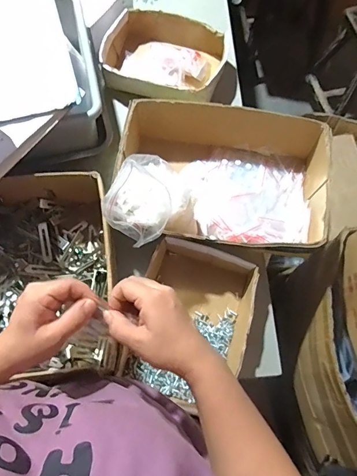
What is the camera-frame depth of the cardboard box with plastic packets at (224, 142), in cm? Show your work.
Edge pixels: (115, 163), (327, 187)
True span parallel to the image plane: about 37.2 cm
Span in the image = sqrt((327 - 115)^2 + (187 - 163)^2) = 213 px
Focal length: about 370 px
Distance from the camera = focal length * true span / span in the image = 370 * 37.2 / 213 = 64.6 cm
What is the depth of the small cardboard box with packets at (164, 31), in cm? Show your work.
Edge pixels: (98, 55), (226, 55)
True span parallel to the image plane: about 26.4 cm
Span in the image = 226 - 98 = 128 px
Distance from the camera = focal length * true span / span in the image = 370 * 26.4 / 128 = 76.3 cm
